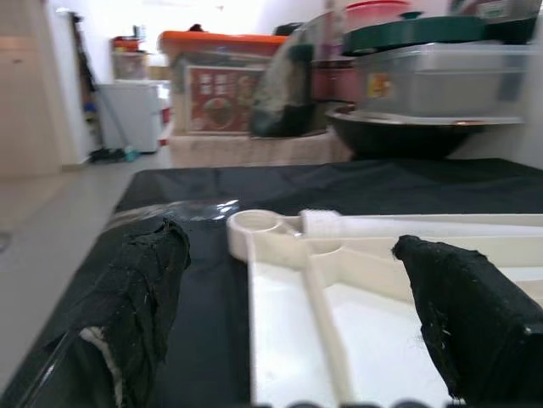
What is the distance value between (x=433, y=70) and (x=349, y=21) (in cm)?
51.1

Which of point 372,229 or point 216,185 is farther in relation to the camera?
point 216,185

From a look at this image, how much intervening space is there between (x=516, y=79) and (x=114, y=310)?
2.619ft

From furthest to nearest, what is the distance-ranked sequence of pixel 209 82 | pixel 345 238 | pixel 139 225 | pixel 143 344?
pixel 209 82 > pixel 139 225 > pixel 345 238 > pixel 143 344

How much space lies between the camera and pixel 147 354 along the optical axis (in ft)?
0.236

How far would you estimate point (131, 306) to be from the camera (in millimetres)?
66

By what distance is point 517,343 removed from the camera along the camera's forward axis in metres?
0.060

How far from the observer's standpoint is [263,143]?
93.6cm

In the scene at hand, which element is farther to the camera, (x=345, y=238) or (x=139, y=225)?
(x=139, y=225)

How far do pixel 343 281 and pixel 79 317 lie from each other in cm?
23.8

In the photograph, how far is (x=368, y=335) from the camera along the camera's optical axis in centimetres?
22.8

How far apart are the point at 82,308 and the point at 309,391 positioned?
15.8cm

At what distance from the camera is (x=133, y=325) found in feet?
0.219

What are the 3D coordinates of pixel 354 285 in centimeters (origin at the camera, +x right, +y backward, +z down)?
(6.1, -27.5, 6.5)

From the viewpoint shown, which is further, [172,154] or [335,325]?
[172,154]

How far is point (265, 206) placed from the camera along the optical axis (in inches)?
16.91

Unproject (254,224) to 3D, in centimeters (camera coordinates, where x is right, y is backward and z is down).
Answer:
(-2.0, -32.3, 2.0)

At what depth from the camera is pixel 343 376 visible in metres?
0.191

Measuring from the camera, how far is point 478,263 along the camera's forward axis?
2.98 inches

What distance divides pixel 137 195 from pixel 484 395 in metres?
0.463

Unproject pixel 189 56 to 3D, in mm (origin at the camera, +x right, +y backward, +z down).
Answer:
(-218, -868, -366)

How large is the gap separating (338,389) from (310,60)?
89.5 centimetres

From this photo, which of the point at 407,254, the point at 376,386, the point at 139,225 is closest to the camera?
the point at 407,254
